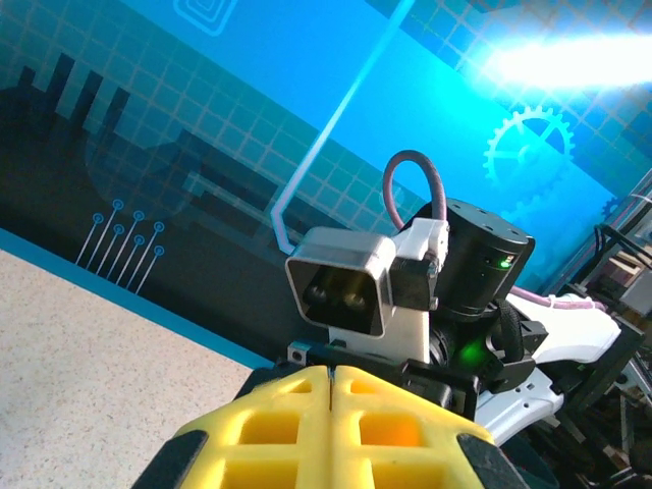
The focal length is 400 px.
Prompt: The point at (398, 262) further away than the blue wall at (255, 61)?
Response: No

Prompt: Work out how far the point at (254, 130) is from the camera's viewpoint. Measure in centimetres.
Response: Roughly 62.7 centimetres

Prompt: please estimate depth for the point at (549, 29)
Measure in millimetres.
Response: Roughly 600 millimetres

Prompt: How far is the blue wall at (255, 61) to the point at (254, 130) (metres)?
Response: Roughly 0.101 metres

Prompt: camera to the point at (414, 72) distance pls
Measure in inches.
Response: Roughly 24.0 inches

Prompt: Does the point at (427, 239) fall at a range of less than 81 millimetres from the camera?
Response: No

